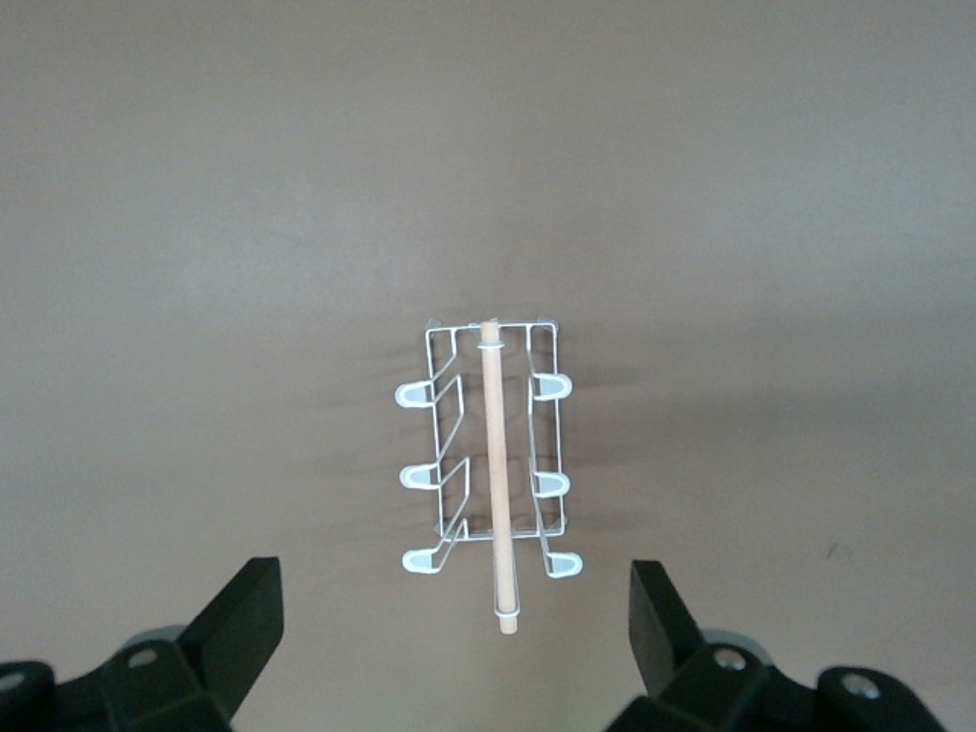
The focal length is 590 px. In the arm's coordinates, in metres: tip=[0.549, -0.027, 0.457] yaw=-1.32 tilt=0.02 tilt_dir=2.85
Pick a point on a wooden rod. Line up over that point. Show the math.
Wooden rod: pixel (504, 549)
Spot straight below the gripper: (487, 387)
Error right in the picture ≈ 0.014 m
Error up in the picture ≈ -0.106 m
Picture right, in the arm's axes = (cos(yaw), sin(yaw)) = (cos(-1.32), sin(-1.32)) = (0.248, -0.969)
Picture up, in the arm's axes = (-sin(yaw), cos(yaw)) = (0.969, 0.248)
Move = error right · picture right + error up · picture up = 0.014 · (0.248, -0.969) + (-0.106) · (0.969, 0.248) = (-0.099, -0.040) m
New position = tip + move = (0.549, -0.027) + (-0.099, -0.040) = (0.450, -0.067) m
Distance to move = √((-0.099)² + (-0.040)²) = 0.107 m
Lined up before moving (within 0.02 m)? 0.107 ≥ 0.02, so no
